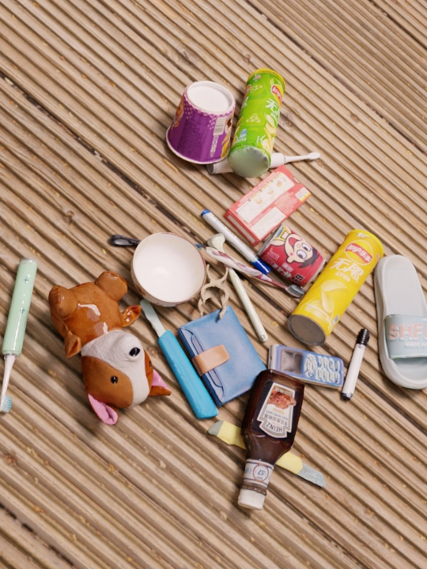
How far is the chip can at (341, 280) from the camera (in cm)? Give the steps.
Opposite edges: (372, 234), (299, 340)
True size across the view ≈ 21.2 cm
Size in pixels = sqrt((372 - 299)^2 + (340 - 234)^2) = 129 px
Focal length ≈ 730 px
Distance from the camera = focal length * true size / size in pixels = 730 * 21.2 / 129 = 120.0 cm
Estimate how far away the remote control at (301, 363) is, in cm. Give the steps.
Opposite edges: (268, 358), (344, 375)
True size across the view ≈ 12.2 cm
Size in pixels = sqrt((344 - 268)^2 + (375 - 358)^2) = 78 px
Distance from the camera = focal length * true size / size in pixels = 730 * 12.2 / 78 = 114.2 cm
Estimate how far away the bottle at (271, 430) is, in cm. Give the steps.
Opposite edges: (282, 374), (248, 509)
True size across the view ≈ 19.9 cm
Size in pixels = sqrt((282 - 248)^2 + (509 - 374)^2) = 139 px
Distance from the camera = focal length * true size / size in pixels = 730 * 19.9 / 139 = 104.5 cm
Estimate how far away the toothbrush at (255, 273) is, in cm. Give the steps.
Opposite edges: (201, 249), (304, 293)
True size across the view ≈ 17.9 cm
Size in pixels = sqrt((304 - 201)^2 + (293 - 249)^2) = 112 px
Distance from the camera = focal length * true size / size in pixels = 730 * 17.9 / 112 = 116.7 cm
